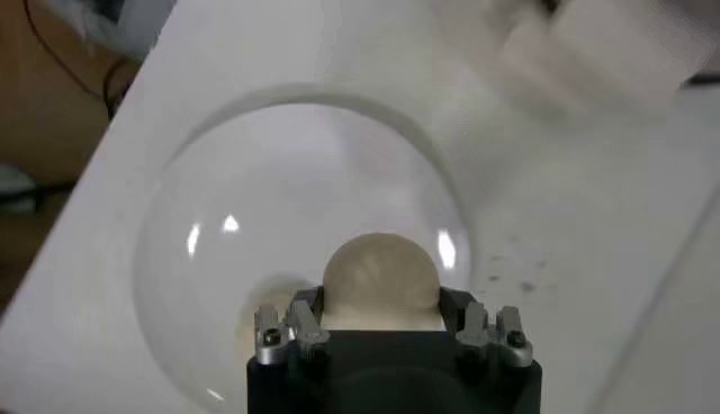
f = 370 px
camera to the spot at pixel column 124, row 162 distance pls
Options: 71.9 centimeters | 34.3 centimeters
34.3 centimeters

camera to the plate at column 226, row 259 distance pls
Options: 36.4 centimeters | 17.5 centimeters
36.4 centimeters

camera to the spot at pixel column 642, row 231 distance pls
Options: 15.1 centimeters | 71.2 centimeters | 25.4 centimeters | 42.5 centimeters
42.5 centimeters

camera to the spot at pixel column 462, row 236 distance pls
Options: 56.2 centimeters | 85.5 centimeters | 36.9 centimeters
36.9 centimeters

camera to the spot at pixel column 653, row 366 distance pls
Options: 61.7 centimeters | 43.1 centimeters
43.1 centimeters

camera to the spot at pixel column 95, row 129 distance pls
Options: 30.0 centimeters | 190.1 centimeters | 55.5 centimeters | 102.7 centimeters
102.7 centimeters

